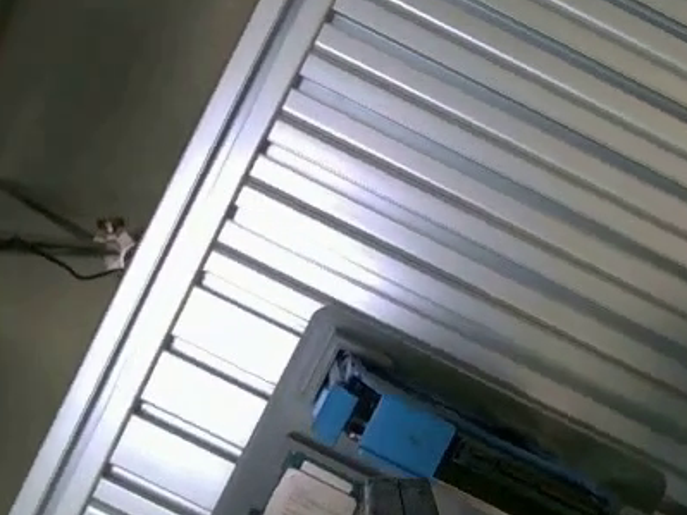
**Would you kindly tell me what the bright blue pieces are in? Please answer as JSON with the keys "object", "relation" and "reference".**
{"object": "bright blue pieces", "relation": "in", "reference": "grey tray-like object"}

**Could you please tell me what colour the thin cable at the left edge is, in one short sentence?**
The thin cable is black.

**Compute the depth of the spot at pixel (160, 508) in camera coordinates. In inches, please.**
Approximately 14 inches.

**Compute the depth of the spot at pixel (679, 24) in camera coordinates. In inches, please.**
Approximately 15 inches.

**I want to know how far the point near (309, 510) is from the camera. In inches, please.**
Approximately 14 inches.

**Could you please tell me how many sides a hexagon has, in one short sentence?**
A hexagon has six sides.

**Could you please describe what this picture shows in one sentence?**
The picture shows a tilted view of a shiny, slatted metal surface with part of a grey, tray-like object holding various items at the bottom.

